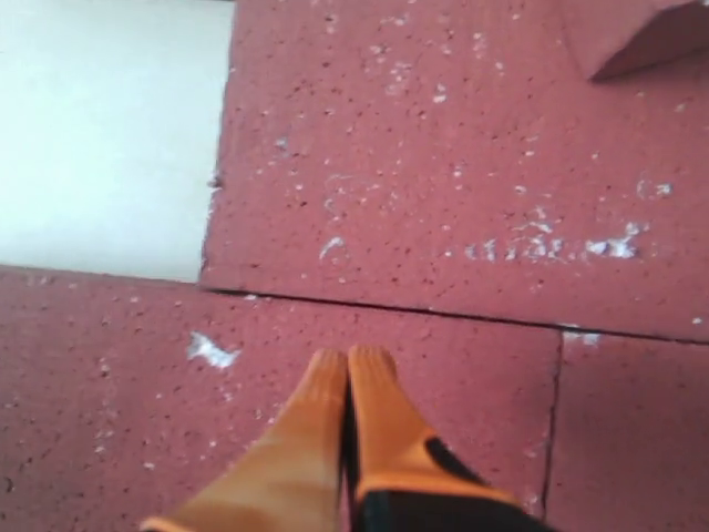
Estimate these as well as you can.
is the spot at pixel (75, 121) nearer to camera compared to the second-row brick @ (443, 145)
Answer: no
